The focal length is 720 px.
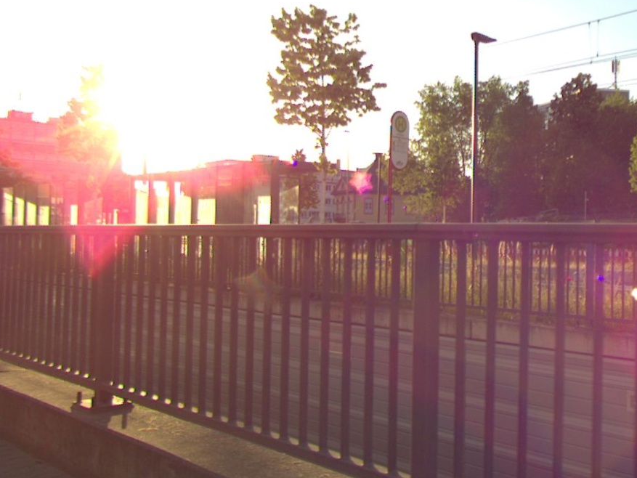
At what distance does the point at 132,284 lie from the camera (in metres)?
15.7

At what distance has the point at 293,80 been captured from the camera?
13.3 meters

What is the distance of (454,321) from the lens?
8.99 metres

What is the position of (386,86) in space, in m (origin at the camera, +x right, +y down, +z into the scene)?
(1.25, -2.74, 13.25)

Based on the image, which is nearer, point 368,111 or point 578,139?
point 368,111

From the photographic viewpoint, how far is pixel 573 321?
322 inches

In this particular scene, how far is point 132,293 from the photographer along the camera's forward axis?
617 inches

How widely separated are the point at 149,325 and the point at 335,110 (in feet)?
18.0

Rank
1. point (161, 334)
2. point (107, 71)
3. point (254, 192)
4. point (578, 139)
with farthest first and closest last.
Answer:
point (578, 139)
point (107, 71)
point (254, 192)
point (161, 334)

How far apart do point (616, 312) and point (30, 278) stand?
5.91m

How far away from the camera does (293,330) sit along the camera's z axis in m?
11.3

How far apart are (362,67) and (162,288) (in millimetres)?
5648

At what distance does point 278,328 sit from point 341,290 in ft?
4.16

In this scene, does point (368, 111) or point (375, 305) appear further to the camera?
point (368, 111)

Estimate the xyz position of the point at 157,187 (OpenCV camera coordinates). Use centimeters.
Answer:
(-451, -147, 2200)

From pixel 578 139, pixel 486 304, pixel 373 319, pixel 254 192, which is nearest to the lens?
pixel 486 304

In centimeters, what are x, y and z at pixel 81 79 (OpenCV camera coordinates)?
(-630, -424, 2095)

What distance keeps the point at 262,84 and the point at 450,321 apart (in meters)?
6.24

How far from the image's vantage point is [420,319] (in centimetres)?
937

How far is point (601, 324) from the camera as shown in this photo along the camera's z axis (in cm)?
788

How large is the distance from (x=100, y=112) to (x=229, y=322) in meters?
10.3

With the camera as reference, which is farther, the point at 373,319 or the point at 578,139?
the point at 578,139

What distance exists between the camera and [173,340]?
1420cm
